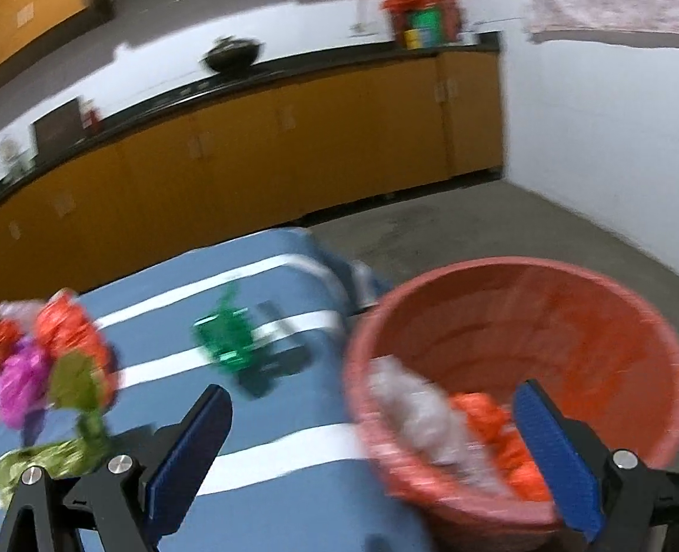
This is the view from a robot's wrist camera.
camera to the spot at [546, 272] distance pls Answer: roughly 327 mm
Let me know the depth of the spot at [596, 361]. Answer: roughly 301 mm
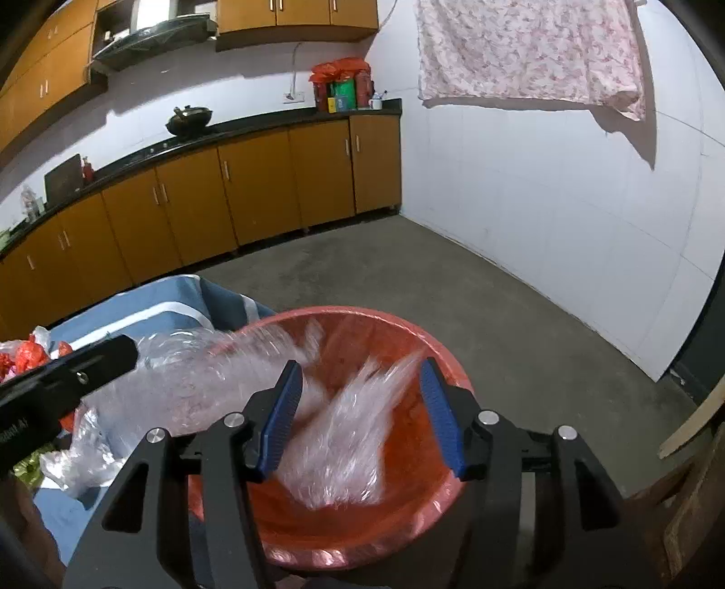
camera to the spot at [372, 92] distance pls Answer: roughly 1648 mm
Let me know the depth of the spot at [240, 93]. Answer: roughly 1459 mm
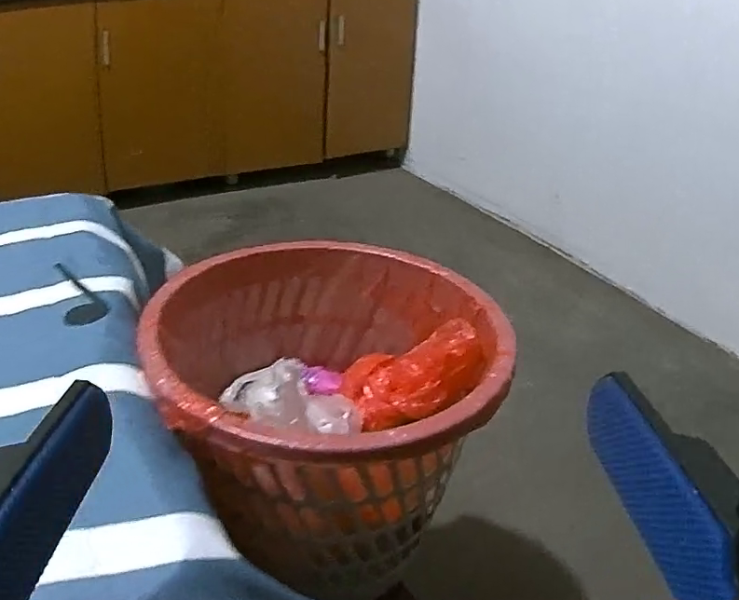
camera to the spot at [594, 263] distance pls Answer: roughly 1552 mm
Let me know the depth of the spot at [487, 579]. Answer: roughly 754 mm
